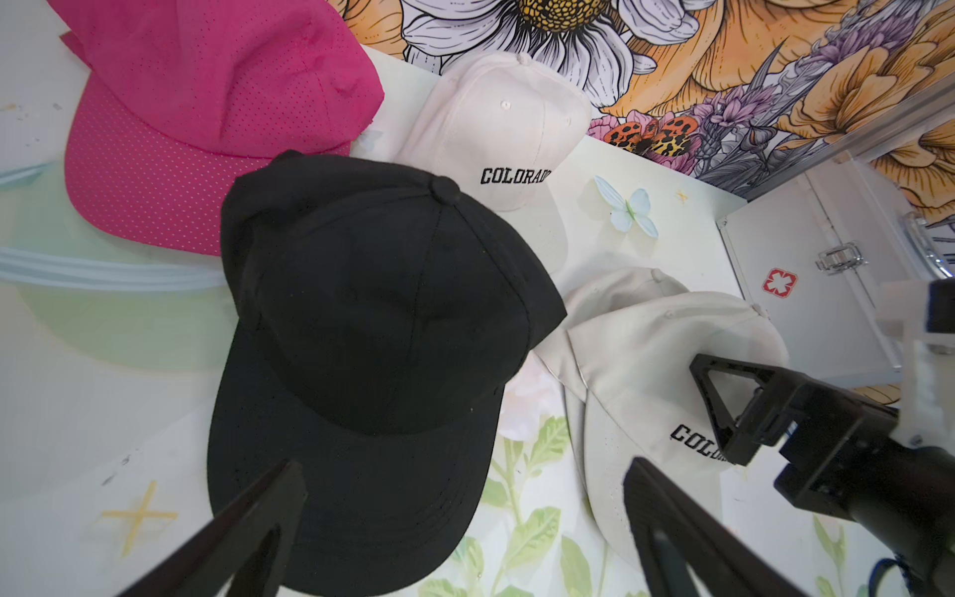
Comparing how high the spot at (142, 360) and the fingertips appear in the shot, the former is higher.
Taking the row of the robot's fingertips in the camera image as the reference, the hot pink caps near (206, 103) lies above it.
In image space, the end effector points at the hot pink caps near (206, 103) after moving up.
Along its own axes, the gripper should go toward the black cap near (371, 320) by 4.3 cm left and 0.7 cm up.
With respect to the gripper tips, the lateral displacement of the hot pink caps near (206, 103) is 17.0 cm left.
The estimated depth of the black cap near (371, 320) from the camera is 15.2 cm.
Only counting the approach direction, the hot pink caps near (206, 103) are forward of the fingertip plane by 18.3 cm.
